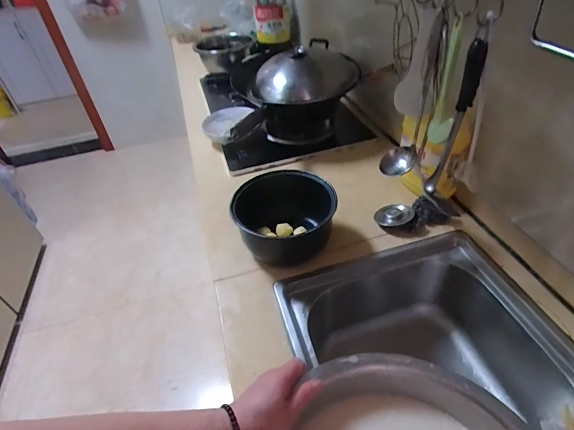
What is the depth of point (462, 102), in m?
0.53
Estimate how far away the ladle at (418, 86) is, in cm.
60.6
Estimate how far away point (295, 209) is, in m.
0.70
